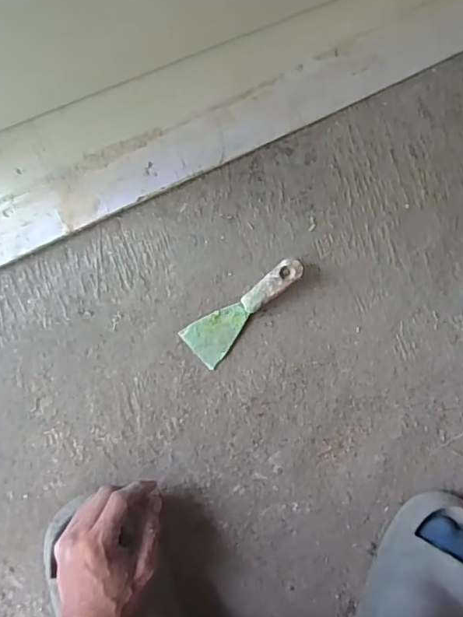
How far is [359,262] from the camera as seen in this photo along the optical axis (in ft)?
2.07

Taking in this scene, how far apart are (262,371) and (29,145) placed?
37.2 cm

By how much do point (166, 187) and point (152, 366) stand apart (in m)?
0.21

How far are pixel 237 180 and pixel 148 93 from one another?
150 mm

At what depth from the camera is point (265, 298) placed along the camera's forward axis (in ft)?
1.95

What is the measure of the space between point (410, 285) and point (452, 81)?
26.3 cm

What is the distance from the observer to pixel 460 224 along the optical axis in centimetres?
64.2

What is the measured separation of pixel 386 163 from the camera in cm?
63.6

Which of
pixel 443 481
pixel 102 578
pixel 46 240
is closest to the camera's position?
pixel 102 578

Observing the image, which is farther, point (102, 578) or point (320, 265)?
point (320, 265)

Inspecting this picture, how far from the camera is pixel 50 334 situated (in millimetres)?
597

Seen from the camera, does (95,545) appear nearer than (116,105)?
Yes

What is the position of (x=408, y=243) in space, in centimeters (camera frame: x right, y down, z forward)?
(22.0, -8.0, 63.6)

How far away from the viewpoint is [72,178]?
592mm

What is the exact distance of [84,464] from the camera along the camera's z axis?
60.2 cm

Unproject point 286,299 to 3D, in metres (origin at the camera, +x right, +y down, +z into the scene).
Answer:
(0.066, -0.010, 0.619)

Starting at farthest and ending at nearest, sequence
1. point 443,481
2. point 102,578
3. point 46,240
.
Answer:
point 443,481 → point 46,240 → point 102,578

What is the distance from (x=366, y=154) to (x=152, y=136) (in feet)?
0.85

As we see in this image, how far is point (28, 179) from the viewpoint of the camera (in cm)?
58.8

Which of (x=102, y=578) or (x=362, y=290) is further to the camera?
(x=362, y=290)

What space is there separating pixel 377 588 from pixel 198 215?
1.633 feet

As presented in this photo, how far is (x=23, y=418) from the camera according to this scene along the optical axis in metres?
0.60

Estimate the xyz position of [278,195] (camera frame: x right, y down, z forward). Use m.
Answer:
(0.058, -0.136, 0.625)
